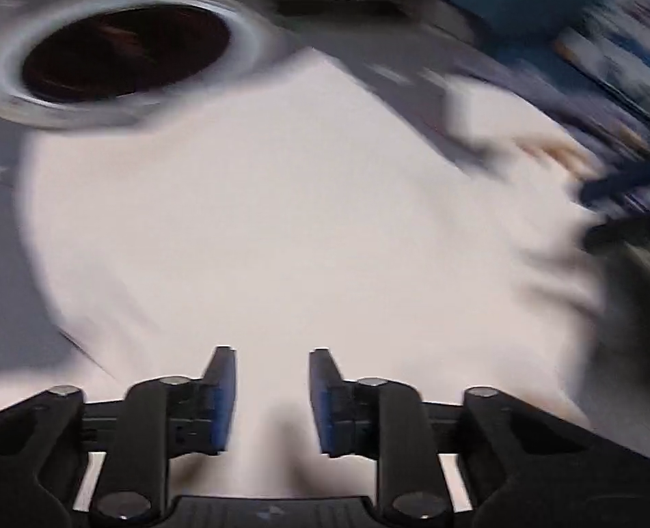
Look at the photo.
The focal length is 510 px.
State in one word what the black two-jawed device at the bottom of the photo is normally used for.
Gripping

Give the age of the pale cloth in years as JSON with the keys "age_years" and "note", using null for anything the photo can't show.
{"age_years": null, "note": "The cloth's age can't be told from the photo."}

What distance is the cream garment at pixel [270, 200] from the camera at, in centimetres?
31 centimetres

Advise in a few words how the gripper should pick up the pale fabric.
Pinch an edge and lift gently.

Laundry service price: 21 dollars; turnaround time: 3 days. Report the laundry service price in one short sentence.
The laundry service price is 21 dollars.

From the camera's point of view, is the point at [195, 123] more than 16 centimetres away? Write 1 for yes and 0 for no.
1

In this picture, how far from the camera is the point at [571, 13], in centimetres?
132 centimetres

